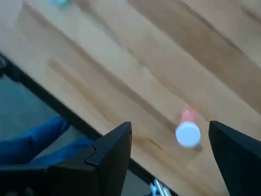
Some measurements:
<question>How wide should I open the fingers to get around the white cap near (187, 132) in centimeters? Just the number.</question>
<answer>2.8</answer>
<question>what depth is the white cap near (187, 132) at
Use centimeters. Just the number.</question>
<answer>20.5</answer>
